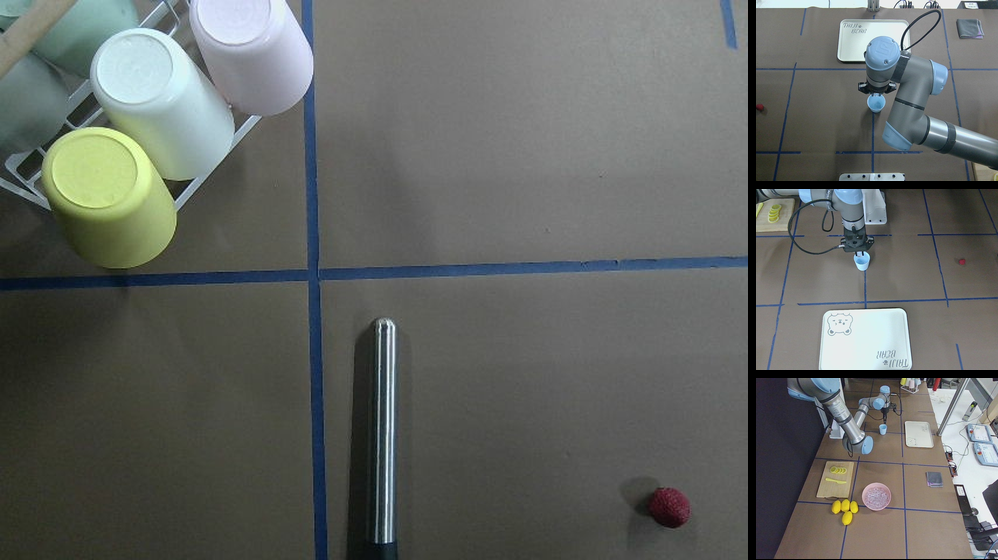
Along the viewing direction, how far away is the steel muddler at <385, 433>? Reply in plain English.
Close to 16.9 in.
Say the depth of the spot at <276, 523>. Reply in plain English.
It's 17.0 in away.
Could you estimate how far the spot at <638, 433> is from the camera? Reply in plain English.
I'd say 18.0 in.
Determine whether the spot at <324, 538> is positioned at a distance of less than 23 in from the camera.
Yes
